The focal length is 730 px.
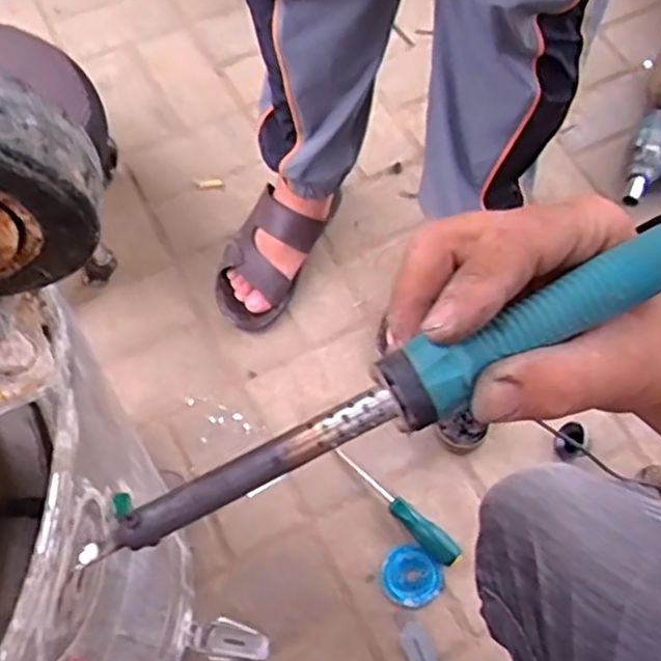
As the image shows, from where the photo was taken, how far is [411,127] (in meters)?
1.09

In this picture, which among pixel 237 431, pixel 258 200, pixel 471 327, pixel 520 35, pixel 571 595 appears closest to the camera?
pixel 471 327

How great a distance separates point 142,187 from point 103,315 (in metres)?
0.20

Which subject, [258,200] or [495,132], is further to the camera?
[258,200]

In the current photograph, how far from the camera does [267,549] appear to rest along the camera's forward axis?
825 mm

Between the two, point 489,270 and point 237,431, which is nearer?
point 489,270

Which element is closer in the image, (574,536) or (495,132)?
(574,536)

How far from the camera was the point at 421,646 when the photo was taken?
2.544 feet

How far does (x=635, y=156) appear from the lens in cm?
103.1

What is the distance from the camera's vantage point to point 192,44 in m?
1.16

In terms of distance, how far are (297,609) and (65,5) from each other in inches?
39.09

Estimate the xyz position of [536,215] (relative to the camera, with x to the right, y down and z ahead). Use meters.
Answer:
(0.065, -0.036, 0.231)

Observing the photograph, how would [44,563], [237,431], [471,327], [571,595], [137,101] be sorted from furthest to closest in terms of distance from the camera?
[137,101], [237,431], [571,595], [44,563], [471,327]

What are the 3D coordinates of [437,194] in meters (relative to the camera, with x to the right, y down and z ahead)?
(0.125, -0.158, 0.850)

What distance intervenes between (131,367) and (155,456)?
134 mm

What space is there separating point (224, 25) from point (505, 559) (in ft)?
3.12

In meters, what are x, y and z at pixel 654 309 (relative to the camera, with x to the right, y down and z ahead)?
(0.111, -0.007, 0.248)

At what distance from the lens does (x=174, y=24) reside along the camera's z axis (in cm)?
117.7

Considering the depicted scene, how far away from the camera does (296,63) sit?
2.537 ft

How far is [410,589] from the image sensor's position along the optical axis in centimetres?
80.5

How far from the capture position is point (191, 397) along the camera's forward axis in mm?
908

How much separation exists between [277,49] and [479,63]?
212 mm

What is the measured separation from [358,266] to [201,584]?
1.491 feet
